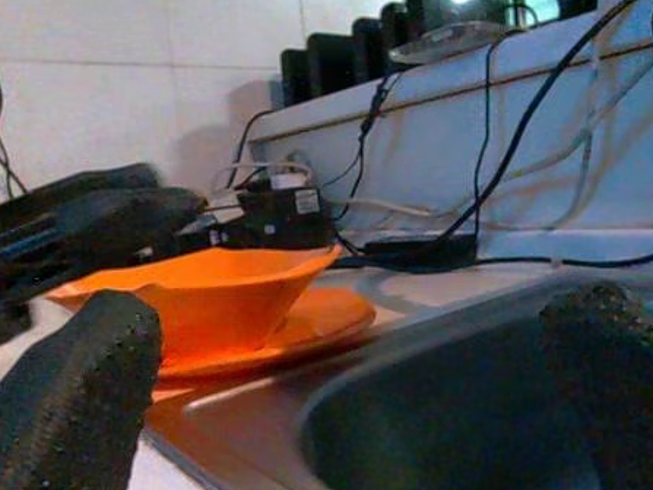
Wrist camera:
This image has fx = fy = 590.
Q: Say which is nearer to the lens: the spot at [589, 29] or the spot at [94, 397].
A: the spot at [94, 397]
Q: Which one is more distant from the lens: the spot at [403, 394] or the spot at [196, 95]?
A: the spot at [196, 95]
Q: What's the distance between the spot at [589, 29] and the spot at [196, 95], in cm?
A: roughly 63.4 cm
Q: Compute the norm of the vector from the spot at [2, 287] to the spot at [403, 394]. (in cm)
A: roughly 22.4 cm
Q: Which one's further back, the spot at [339, 430] or the spot at [43, 484]?
A: the spot at [339, 430]
Q: Estimate depth: the spot at [2, 287]. (in cm)
A: roughly 25.2 cm
